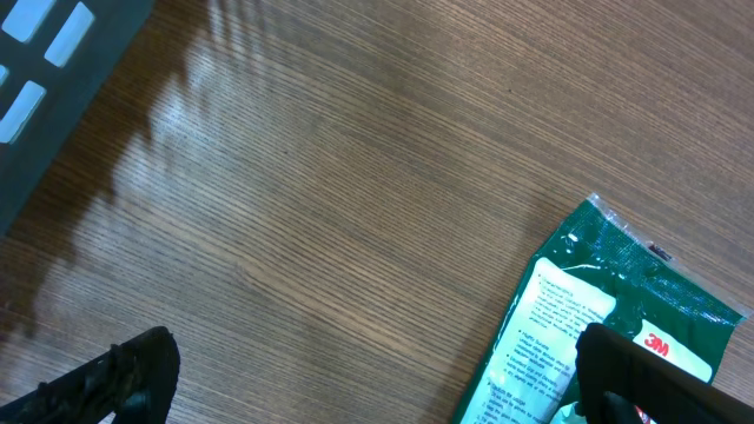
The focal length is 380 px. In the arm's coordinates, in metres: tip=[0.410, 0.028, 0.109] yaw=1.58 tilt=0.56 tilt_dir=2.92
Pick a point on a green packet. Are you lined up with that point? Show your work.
Green packet: at (601, 277)
Spot straight below the gripper: (345, 291)
Gap right in the picture ~ 0.152 m
Gap up in the picture ~ 0.008 m
Picture right, in the arm's axes = (cos(yaw), sin(yaw)) = (cos(1.58), sin(1.58)) = (-0.009, 1.000)
Picture up, in the arm's axes = (-sin(yaw), cos(yaw)) = (-1.000, -0.009)
Move = gap right * picture right + gap up * picture up = 0.152 * (-0.009, 1.000) + 0.008 * (-1.000, -0.009) = (-0.009, 0.152) m
Goal = tip + move = (0.410, 0.028) + (-0.009, 0.152) = (0.401, 0.180) m
Length of the move = sqrt((-0.009)**2 + 0.152**2) = 0.152 m
Lined up (within 0.02 m)? 0.152 >= 0.02, so no
